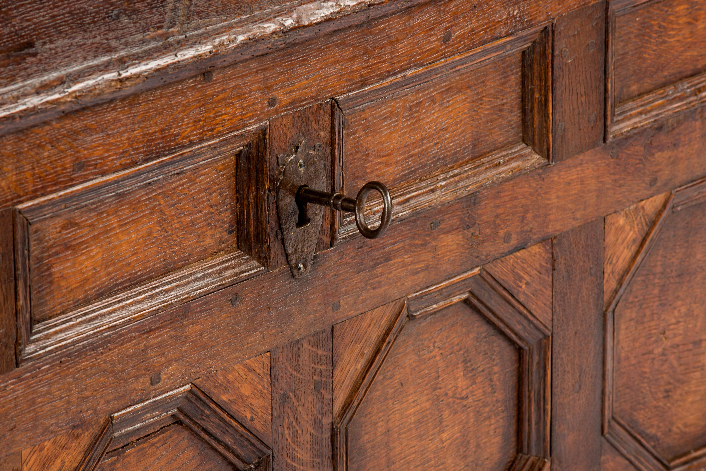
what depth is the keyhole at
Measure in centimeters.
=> 125.2
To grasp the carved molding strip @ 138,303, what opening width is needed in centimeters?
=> 2.6
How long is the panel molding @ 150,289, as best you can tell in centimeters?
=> 23.4
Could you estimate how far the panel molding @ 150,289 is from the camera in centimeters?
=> 117.6
